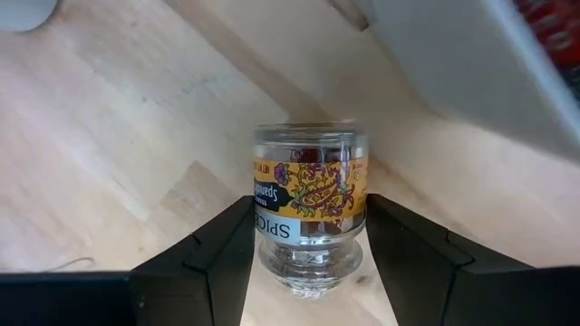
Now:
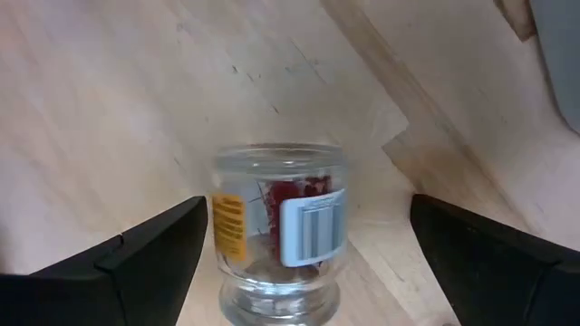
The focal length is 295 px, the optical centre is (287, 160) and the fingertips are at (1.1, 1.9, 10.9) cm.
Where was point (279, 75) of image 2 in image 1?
[180, 97]
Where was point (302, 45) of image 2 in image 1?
[192, 70]
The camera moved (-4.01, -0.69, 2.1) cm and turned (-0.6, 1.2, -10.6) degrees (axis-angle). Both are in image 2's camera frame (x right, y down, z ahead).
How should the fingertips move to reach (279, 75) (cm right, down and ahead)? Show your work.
Match in image 1: (180, 97)
Lens distortion: small
Corrected for the turn = (180, 97) rotated by (0.6, -1.2, 10.6) degrees = (187, 74)
Disparity in x = 187 − 279 = -92 px
Pixels from centre = 187 − 287 = -100 px
Depth = (focal length × move right − pixels from centre × move ahead) ÷ disparity = (295 × (-4.01) − (-100) × 2.1) ÷ (-92) = (-1182.95 − (-210)) ÷ (-92) = -972.95 ÷ (-92) = 10.6 cm
Right of the camera = (x − centre x) × depth ÷ focal length = (279 − 287) × 10.6 ÷ 295 = -0.3 cm
Down from the camera = (y − centre y) × depth ÷ focal length = (75 − 160) × 10.6 ÷ 295 = -3.1 cm
From the fingertips = (right, down, depth) − fingertips = (-0.3, -3.1, 10.6) − (1.1, 1.9, 10.9) = (-1.4, -5.0, -0.3) cm
Would closing now pinch that exact spot? no
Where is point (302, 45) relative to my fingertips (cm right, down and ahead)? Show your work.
Match in image 1: (192, 70)
Lens distortion: small
Corrected for the turn = (192, 70) rotated by (0.6, -1.2, 10.6) degrees = (204, 49)
Disparity in x = 204 − 302 = -98 px
Pixels from centre = 204 − 287 = -83 px
Depth = (focal length × move right − pixels from centre × move ahead) ÷ disparity = (295 × (-4.01) − (-83) × 2.1) ÷ (-98) = (-1182.95 − (-174.3)) ÷ (-98) = -1008.65 ÷ (-98) = 10.3 cm
Right of the camera = (x − centre x) × depth ÷ focal length = (302 − 287) × 10.3 ÷ 295 = 0.5 cm
Down from the camera = (y − centre y) × depth ÷ focal length = (45 − 160) × 10.3 ÷ 295 = -4.0 cm
From the fingertips = (right, down, depth) − fingertips = (0.5, -4.0, 10.3) − (1.1, 1.9, 10.9) = (-0.6, -5.9, -0.6) cm
Would closing now pinch that exact spot? no
